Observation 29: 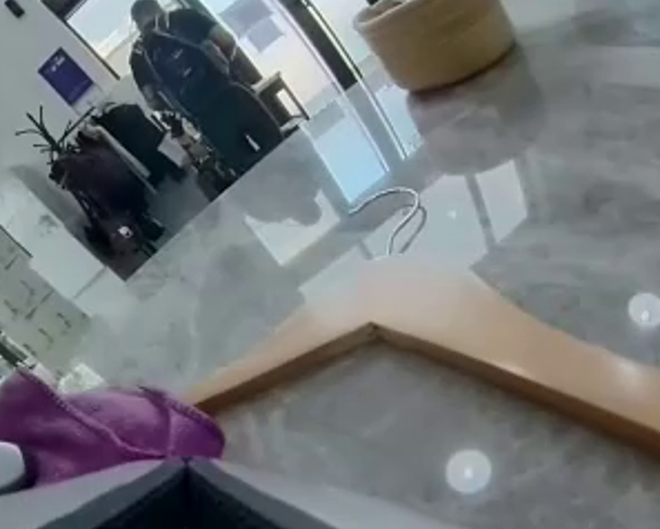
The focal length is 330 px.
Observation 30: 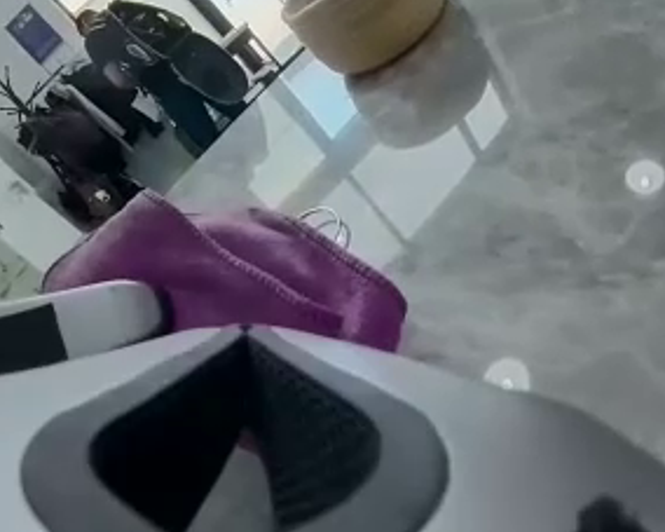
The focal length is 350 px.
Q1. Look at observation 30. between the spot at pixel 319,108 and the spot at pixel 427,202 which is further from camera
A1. the spot at pixel 319,108

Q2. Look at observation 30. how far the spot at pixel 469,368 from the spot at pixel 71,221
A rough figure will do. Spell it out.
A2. two hundred seventy-seven centimetres

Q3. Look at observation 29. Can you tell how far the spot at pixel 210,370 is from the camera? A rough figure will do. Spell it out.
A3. twenty centimetres

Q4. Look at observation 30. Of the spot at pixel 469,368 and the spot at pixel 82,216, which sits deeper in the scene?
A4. the spot at pixel 82,216

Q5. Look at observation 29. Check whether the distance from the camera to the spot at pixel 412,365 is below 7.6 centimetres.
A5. no

